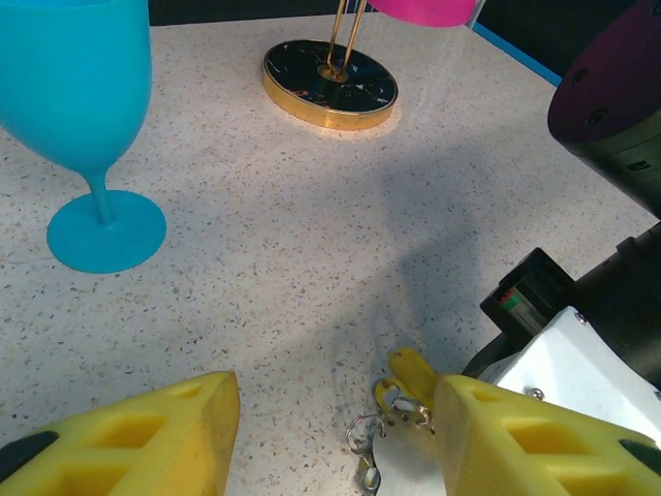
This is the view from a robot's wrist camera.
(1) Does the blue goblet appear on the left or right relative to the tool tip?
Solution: left
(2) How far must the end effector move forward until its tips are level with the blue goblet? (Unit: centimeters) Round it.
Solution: 10
